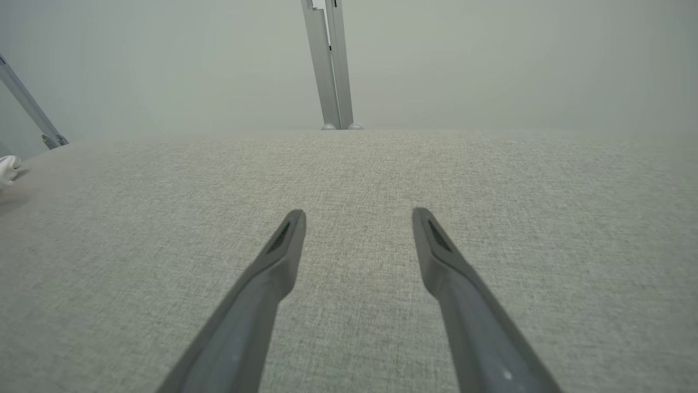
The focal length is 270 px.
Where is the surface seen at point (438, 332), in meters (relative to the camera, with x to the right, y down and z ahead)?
(0.039, 0.060, 0.116)

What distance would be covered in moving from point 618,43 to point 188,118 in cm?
93.1

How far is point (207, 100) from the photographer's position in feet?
2.207

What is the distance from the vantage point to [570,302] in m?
0.120

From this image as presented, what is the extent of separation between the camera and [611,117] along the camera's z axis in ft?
1.605

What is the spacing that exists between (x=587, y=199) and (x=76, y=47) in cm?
106.2

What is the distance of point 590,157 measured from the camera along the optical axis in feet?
0.699

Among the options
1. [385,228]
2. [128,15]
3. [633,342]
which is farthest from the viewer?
[128,15]

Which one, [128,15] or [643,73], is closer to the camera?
[643,73]

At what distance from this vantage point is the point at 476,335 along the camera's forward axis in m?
0.061

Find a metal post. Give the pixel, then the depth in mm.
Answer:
(326, 65), 557 mm

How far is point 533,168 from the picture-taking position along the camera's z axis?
20.6 centimetres

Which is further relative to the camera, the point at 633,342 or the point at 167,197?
the point at 167,197

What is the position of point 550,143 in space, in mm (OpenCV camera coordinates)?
(184, -47, 240)

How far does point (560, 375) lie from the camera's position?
0.323 ft

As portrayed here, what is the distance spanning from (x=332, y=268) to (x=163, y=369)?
3.49 inches

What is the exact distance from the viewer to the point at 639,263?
0.131 meters

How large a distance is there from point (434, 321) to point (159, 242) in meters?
0.179
